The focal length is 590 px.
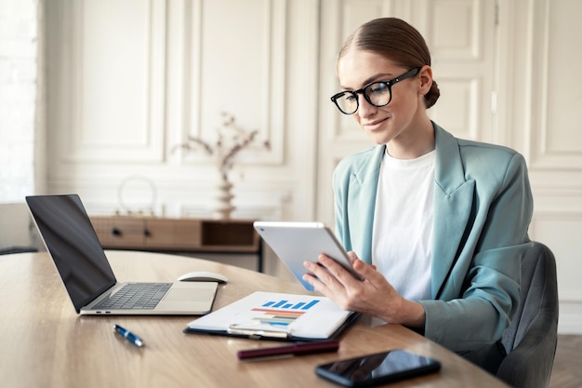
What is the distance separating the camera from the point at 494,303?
1.16m

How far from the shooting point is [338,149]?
3.88 meters

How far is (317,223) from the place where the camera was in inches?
38.4

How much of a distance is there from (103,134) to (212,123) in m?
0.74

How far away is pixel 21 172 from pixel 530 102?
10.7ft

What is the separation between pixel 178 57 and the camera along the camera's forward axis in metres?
3.91

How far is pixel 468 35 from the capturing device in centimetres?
387

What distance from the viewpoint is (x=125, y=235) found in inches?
136

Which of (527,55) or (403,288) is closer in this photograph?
(403,288)

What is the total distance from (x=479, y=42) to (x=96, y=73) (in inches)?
100

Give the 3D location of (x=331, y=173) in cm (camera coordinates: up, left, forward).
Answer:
(14, -27, 391)

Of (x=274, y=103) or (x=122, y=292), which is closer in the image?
(x=122, y=292)

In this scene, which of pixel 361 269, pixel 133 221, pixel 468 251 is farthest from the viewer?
pixel 133 221

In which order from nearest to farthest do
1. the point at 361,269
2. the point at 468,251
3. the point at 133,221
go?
the point at 361,269, the point at 468,251, the point at 133,221

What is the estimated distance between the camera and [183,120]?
3.90 meters

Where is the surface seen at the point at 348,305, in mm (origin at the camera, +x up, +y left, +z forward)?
(-199, -102, 1054)

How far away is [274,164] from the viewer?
3.89 m

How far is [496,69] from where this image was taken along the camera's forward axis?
12.6ft

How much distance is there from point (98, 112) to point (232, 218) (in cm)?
122

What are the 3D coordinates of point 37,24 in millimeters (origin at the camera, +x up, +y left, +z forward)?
(1065, 1595, 3713)

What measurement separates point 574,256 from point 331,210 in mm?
1576

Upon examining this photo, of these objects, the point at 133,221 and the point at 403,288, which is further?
the point at 133,221

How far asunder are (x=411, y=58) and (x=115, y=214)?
2713 millimetres
